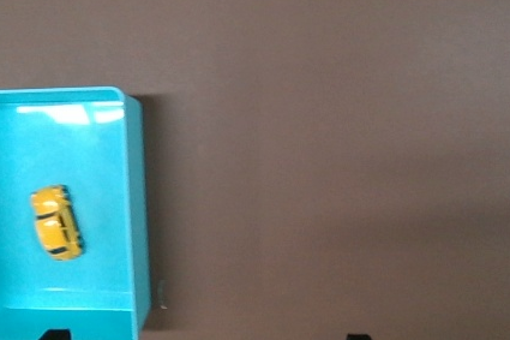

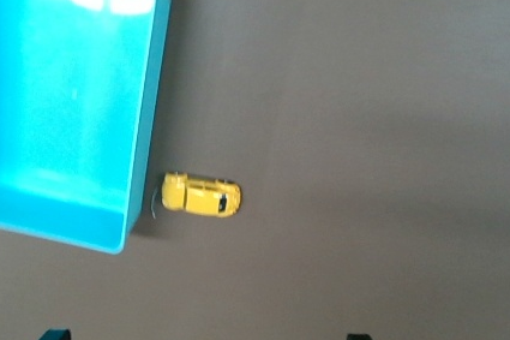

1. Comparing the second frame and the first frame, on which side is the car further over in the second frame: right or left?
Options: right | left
right
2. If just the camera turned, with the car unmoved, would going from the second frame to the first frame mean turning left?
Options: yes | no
no
